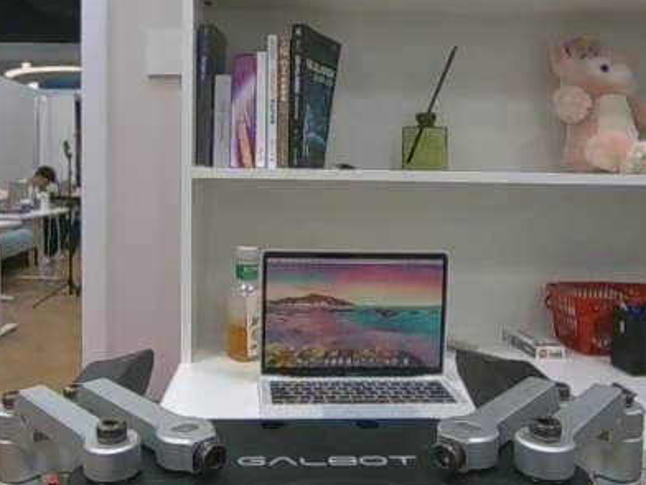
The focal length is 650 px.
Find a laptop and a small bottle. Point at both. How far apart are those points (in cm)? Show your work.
Laptop: pixel (353, 348), depth ≈ 105.3 cm
Small bottle: pixel (243, 315), depth ≈ 115.3 cm
Gap in the image plane ≈ 18.7 cm
Depth gap = 115.3 - 105.3 = 10.0 cm
Straight-line distance = √(gap in the image plane² + depth gap²) = √(18.7² + 10.0²) = 21.2 cm
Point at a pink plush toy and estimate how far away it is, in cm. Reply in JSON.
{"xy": [602, 113], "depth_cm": 122.5}
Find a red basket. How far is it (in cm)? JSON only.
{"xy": [584, 307], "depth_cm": 121.6}
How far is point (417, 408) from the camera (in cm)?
90.6
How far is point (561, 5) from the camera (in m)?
1.244
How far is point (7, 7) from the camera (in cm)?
690.8
